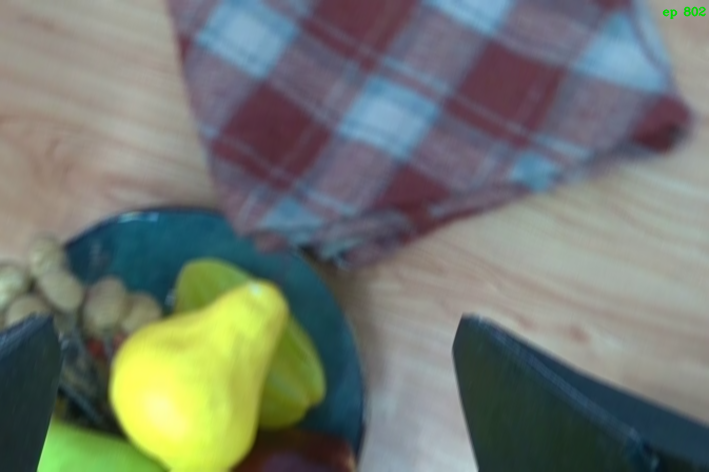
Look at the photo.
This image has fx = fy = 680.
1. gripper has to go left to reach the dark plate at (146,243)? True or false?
true
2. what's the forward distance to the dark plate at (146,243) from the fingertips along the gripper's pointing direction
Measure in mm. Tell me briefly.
Something like 168 millimetres.
